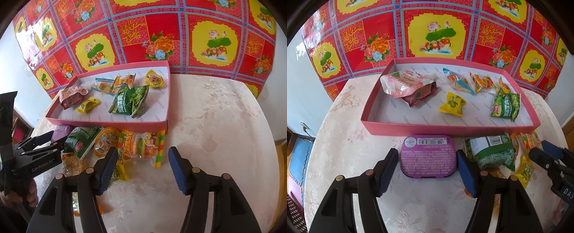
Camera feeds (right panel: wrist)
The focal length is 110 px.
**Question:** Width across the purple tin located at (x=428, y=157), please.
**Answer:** roughly 2.3 inches

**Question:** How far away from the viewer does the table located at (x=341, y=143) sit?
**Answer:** roughly 5.0 inches

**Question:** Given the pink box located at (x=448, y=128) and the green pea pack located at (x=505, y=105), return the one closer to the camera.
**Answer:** the pink box

